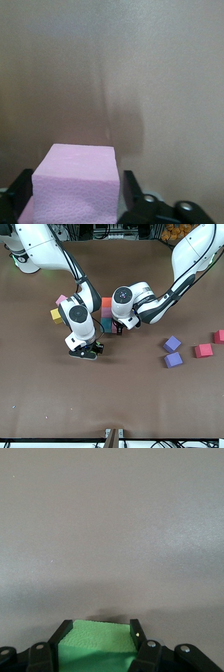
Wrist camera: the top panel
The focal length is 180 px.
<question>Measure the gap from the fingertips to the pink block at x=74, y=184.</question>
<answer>0.048 m</answer>
